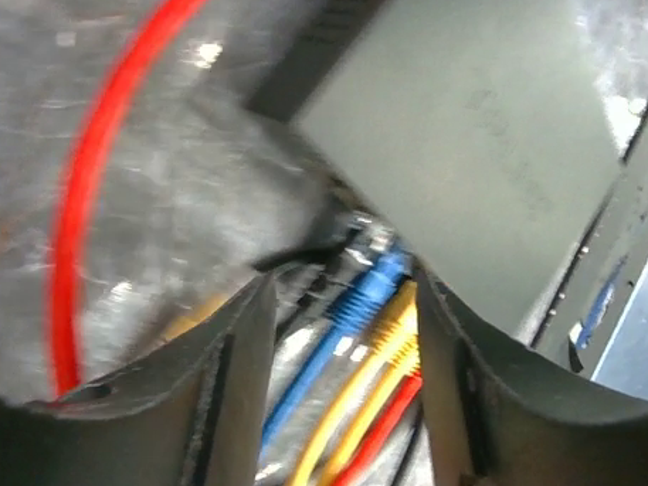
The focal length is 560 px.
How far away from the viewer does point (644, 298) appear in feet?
1.47

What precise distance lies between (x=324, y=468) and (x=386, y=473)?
0.249ft

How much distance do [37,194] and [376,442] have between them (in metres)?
0.15

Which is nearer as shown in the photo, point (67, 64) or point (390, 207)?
point (67, 64)

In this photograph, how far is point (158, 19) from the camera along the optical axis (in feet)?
0.42

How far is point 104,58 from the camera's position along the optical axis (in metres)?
0.13

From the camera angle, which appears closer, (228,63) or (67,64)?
(67,64)

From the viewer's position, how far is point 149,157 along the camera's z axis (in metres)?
0.14

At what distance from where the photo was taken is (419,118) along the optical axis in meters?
0.16

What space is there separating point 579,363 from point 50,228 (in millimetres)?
347

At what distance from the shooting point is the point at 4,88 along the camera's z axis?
11.6cm

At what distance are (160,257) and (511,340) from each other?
0.319ft

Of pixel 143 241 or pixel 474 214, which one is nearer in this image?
pixel 143 241

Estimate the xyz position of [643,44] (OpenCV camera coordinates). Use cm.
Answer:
(18.2, -11.3, 30.2)

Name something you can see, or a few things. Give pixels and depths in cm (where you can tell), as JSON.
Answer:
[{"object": "yellow cables", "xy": [377, 364]}, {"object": "box", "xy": [484, 114], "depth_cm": 17.4}, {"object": "blue plug", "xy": [370, 292], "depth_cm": 18.6}]

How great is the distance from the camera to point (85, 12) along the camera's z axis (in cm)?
12.0

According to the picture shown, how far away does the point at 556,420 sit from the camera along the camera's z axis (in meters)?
0.04

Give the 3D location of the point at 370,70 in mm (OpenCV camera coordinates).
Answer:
(12, -44, 140)
